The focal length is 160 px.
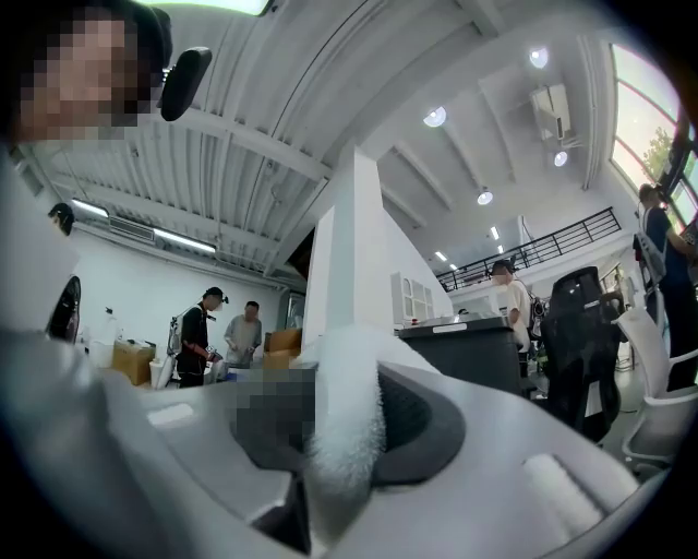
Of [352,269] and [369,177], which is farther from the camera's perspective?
[369,177]

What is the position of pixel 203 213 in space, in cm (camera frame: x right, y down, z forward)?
(-232.8, -103.7, 203.8)

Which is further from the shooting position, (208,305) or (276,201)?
(276,201)

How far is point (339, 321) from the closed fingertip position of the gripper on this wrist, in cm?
58.5

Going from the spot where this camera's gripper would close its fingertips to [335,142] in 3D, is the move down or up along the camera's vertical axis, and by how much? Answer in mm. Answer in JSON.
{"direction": "up", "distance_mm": 1369}

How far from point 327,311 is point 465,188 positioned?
7.61m

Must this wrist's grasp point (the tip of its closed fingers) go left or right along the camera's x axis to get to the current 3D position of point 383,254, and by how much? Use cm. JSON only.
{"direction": "right", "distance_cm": 19.3}

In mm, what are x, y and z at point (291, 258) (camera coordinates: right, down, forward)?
(-1070, -373, 3008)

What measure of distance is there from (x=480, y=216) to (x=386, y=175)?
12.902 ft

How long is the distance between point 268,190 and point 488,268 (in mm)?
7226

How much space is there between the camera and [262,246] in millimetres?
2687

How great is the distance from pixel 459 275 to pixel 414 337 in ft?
23.20

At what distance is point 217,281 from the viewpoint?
329.3 centimetres

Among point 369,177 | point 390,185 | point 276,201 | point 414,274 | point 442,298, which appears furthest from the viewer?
point 390,185

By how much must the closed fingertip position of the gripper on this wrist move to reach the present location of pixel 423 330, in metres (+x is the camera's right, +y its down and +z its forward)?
(0.321, 0.165, 0.527)

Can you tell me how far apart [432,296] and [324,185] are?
2.51 meters

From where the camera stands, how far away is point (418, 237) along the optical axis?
23.972ft

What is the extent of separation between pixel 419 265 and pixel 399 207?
3.80 meters

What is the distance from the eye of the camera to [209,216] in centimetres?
215.5

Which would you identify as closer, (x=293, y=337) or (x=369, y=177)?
(x=369, y=177)

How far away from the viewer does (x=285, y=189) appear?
6.011 ft

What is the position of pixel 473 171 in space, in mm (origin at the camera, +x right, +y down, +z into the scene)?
(4436, -3744, 4375)

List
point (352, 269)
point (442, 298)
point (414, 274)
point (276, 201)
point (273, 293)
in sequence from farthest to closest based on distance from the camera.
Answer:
point (273, 293), point (442, 298), point (414, 274), point (276, 201), point (352, 269)

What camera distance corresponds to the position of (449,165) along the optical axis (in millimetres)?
4619

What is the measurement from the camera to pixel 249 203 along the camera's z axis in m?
2.01

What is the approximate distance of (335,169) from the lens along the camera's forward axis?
1510mm

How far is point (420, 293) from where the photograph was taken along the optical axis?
2.50m
